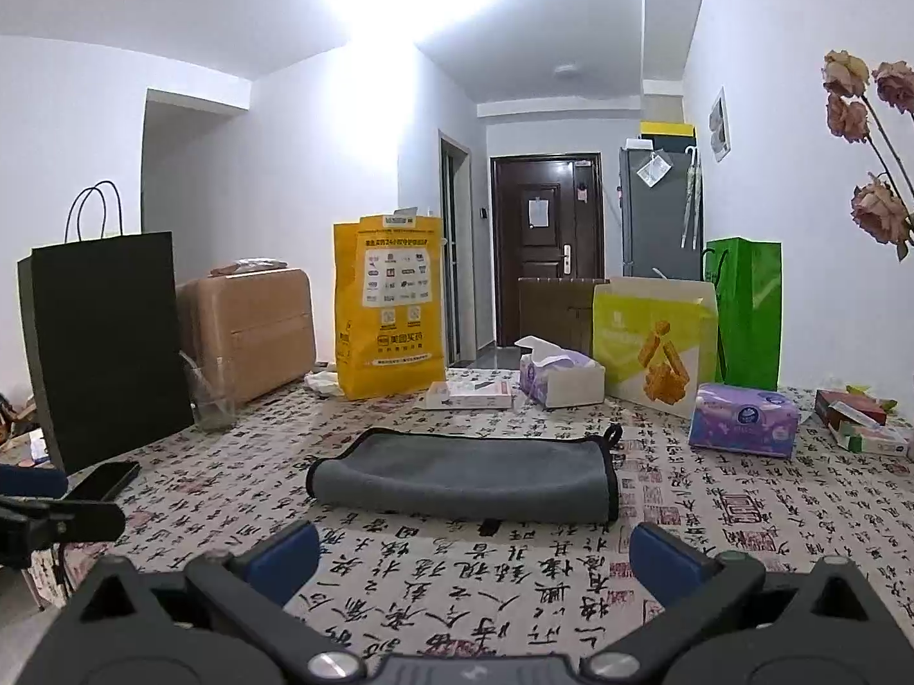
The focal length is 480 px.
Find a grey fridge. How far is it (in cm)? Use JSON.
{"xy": [659, 243], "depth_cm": 295.9}
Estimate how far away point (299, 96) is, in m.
2.806
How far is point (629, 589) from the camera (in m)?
0.310
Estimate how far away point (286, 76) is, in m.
2.778
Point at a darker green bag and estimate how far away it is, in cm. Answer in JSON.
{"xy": [744, 269], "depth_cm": 60.8}
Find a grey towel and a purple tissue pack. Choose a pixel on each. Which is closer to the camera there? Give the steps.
Grey towel: at (551, 481), depth ≈ 43.3 cm
Purple tissue pack: at (740, 420), depth ≈ 50.3 cm
Comparison: 43.3 < 50.3
Answer: grey towel
